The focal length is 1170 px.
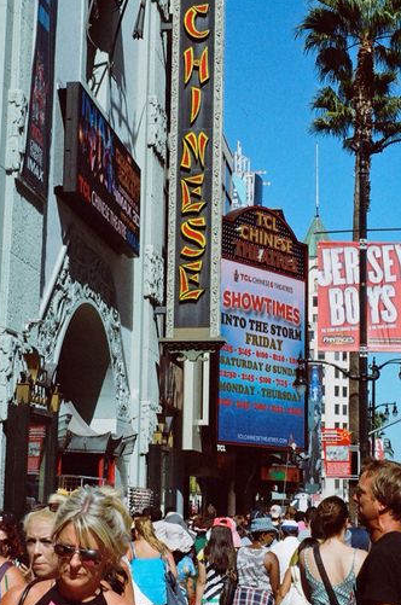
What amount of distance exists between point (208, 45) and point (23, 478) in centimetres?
1460

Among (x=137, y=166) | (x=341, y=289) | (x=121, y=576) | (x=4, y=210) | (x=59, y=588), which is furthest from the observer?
(x=137, y=166)

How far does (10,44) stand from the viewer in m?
17.8

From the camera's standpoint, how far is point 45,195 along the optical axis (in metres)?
19.4

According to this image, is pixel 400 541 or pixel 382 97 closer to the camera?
pixel 400 541

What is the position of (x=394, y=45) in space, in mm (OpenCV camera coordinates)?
(4629, -6142, 27835)

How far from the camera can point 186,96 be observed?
2884cm

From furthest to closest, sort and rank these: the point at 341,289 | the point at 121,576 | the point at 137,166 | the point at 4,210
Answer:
the point at 137,166 → the point at 341,289 → the point at 4,210 → the point at 121,576

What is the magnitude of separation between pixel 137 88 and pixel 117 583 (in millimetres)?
24901

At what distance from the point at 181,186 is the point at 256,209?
643 inches

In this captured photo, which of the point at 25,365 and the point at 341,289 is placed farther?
the point at 341,289

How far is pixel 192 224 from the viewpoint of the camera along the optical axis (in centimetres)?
2877

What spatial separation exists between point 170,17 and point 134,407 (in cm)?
1049

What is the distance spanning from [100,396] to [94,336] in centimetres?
148

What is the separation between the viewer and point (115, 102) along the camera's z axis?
26314 mm

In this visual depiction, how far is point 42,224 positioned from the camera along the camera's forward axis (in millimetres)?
19521

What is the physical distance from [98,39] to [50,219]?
23.7 ft

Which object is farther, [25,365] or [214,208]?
[214,208]

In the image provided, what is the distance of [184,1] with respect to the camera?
28837 mm

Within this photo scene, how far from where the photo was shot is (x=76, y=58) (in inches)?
865

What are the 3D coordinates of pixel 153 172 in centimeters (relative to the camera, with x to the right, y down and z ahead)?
(-117, -327, 2928)

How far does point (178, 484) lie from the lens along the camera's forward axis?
3472 centimetres

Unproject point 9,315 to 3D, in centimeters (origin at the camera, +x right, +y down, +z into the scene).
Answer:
(-285, 20, 1745)
